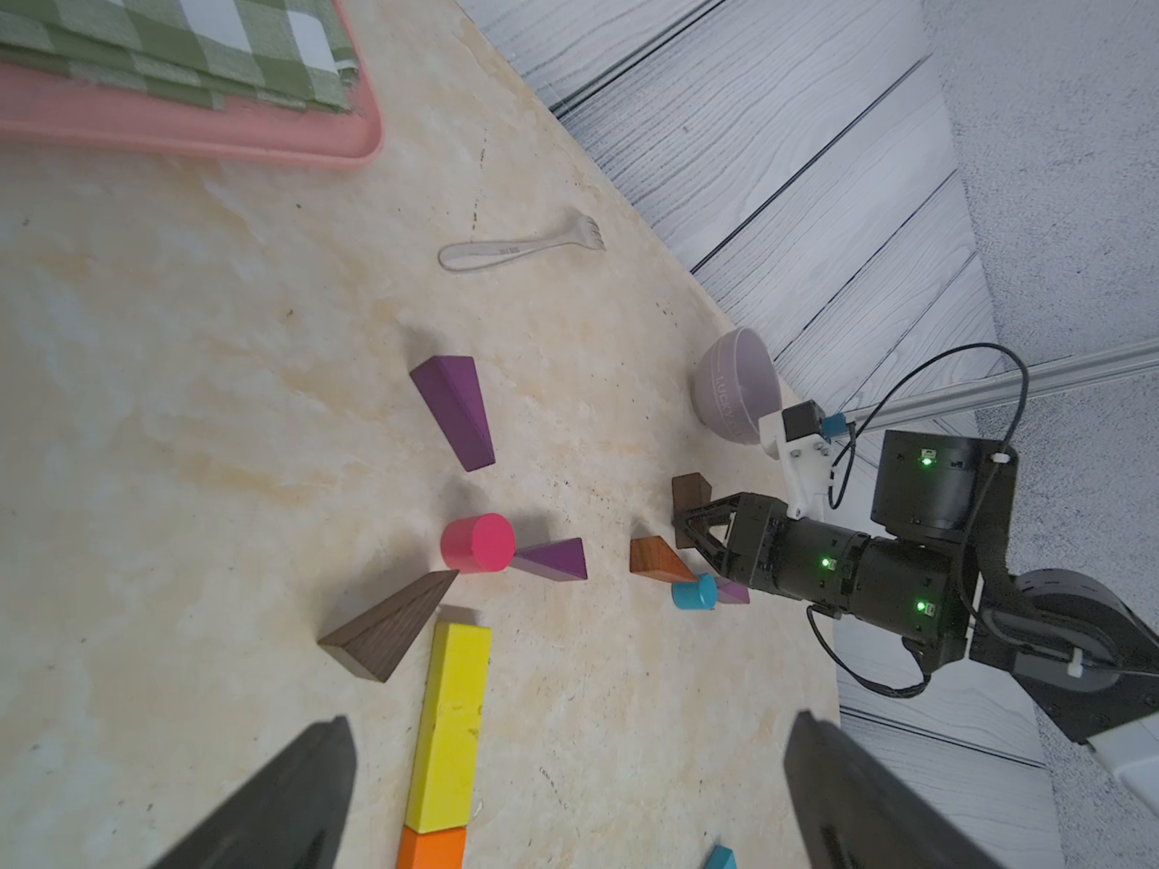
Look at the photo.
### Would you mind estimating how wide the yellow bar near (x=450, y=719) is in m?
0.031

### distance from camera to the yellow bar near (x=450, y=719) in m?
0.245

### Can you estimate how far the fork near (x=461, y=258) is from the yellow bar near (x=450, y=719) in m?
0.257

